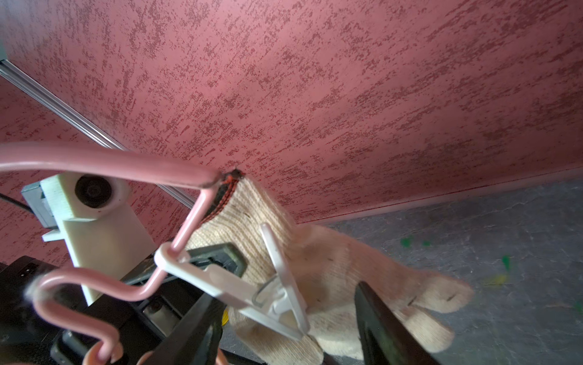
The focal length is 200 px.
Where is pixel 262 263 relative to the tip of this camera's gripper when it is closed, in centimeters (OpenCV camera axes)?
(-1.5, -0.7, 1.8)

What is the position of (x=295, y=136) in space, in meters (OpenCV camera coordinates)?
(0.018, -0.092, 0.476)

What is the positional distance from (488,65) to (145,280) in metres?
0.455

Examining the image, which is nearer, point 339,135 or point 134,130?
point 339,135

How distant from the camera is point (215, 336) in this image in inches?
3.42

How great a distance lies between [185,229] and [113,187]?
3.71 inches

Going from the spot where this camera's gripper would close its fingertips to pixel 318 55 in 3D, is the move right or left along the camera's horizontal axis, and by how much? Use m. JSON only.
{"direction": "right", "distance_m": 0.051}

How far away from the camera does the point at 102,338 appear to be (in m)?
0.105

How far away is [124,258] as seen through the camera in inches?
5.83

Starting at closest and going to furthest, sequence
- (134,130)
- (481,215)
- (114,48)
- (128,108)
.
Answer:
1. (481,215)
2. (114,48)
3. (128,108)
4. (134,130)

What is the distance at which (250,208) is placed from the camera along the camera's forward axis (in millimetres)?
110

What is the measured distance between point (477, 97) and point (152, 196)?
38.70 inches

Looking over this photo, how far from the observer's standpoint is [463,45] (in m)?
0.282

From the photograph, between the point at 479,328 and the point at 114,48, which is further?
the point at 114,48

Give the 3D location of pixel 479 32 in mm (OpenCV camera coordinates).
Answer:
(253, -179, 269)

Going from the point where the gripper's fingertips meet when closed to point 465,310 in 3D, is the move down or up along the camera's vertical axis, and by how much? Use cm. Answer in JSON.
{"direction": "down", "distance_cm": 14.6}

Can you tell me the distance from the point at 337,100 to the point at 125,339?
0.397 metres

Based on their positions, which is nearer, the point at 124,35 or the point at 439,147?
the point at 439,147

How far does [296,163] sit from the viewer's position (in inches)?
21.35

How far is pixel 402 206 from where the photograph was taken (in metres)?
0.511

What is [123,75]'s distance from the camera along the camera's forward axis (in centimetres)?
49.8

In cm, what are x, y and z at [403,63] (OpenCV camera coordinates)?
(17.8, -16.5, 31.6)

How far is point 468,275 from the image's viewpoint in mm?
351

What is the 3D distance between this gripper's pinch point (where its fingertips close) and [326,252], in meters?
0.029

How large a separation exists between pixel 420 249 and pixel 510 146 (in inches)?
9.09

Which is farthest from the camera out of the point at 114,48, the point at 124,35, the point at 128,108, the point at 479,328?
the point at 128,108

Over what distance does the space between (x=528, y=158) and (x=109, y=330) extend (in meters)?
0.589
